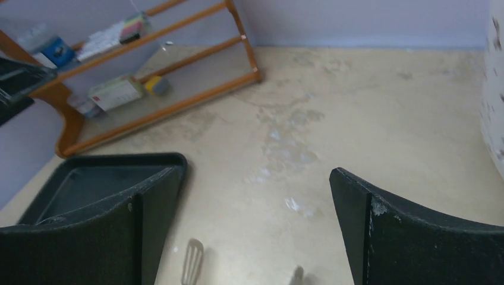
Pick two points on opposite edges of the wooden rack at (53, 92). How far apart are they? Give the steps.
Actual size ≈ 48.6 cm
Edge pixels: (61, 115), (247, 38)
Size in the image = sqrt((247 - 61)^2 + (115 - 38)^2) = 201 px
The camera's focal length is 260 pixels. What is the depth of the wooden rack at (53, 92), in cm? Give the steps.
Depth = focal length * actual size / size in the image = 260 * 48.6 / 201 = 62.9 cm
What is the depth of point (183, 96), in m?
0.594
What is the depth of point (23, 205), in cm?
55.7
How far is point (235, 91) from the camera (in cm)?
54.7
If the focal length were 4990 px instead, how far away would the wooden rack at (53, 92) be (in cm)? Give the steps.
Depth = focal length * actual size / size in the image = 4990 * 48.6 / 201 = 1206.5 cm
